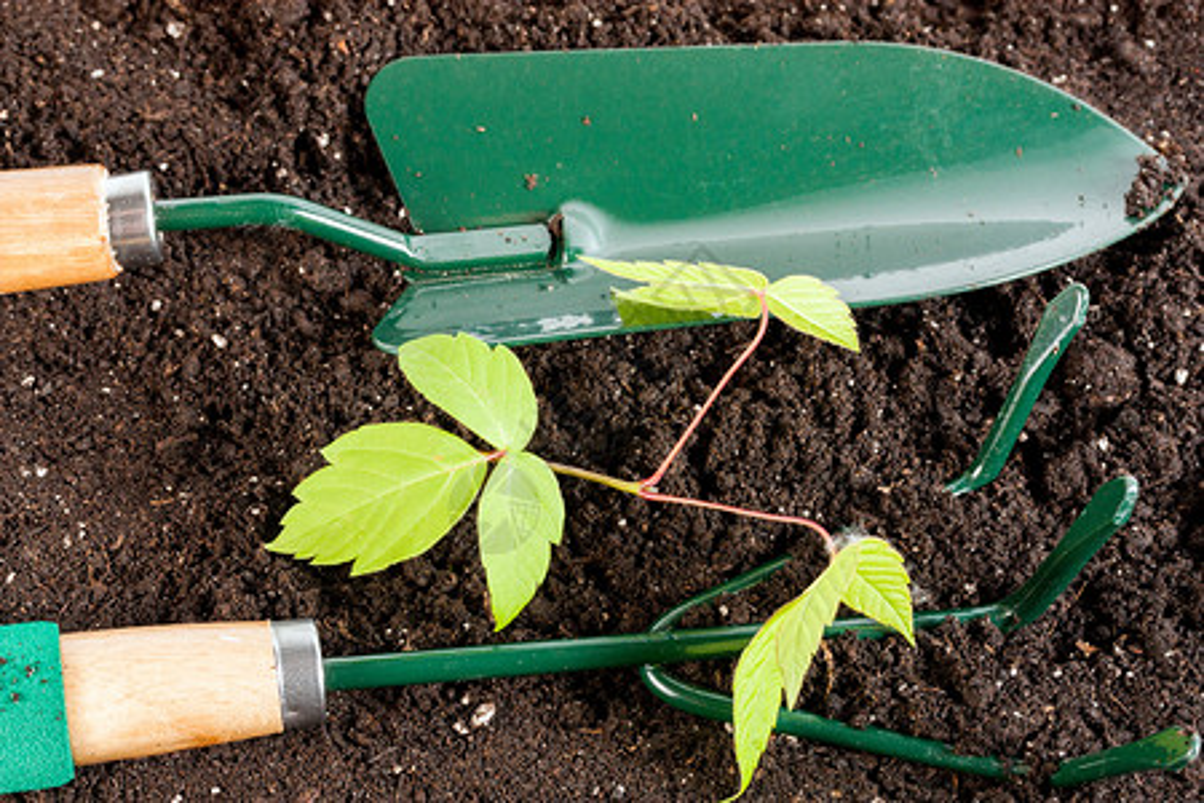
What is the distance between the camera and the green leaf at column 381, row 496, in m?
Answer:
around 0.407 m
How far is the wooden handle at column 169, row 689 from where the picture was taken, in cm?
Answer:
around 39.9 cm
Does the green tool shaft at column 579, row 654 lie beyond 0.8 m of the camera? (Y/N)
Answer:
N
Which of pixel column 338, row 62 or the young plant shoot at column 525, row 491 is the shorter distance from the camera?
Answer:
the young plant shoot at column 525, row 491
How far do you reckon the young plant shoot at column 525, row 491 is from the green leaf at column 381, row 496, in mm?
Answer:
around 29 mm
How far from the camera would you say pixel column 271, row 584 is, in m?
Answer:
around 0.458 m
